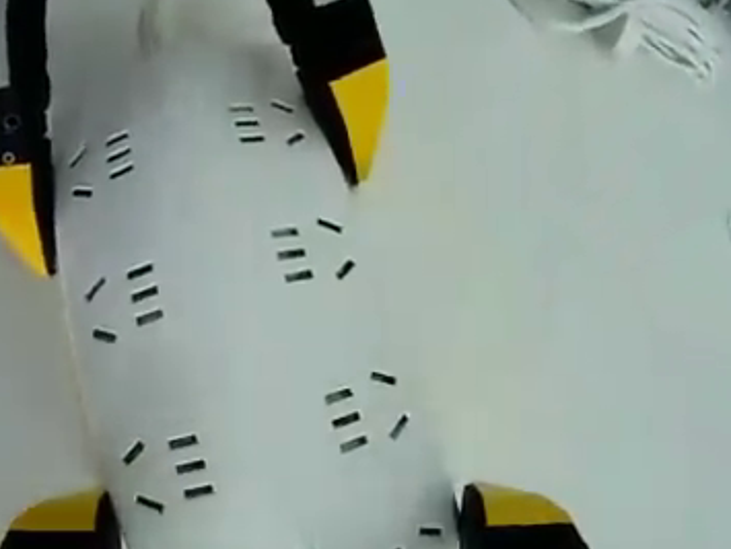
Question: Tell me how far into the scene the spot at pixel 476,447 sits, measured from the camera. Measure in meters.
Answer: 0.139

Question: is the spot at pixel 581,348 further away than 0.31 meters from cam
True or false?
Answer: False

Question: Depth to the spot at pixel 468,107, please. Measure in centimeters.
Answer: 18.9

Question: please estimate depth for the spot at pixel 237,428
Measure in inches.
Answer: 3.8

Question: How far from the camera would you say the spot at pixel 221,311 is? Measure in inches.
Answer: 4.1

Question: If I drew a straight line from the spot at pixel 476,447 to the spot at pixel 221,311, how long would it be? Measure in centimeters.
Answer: 9.7

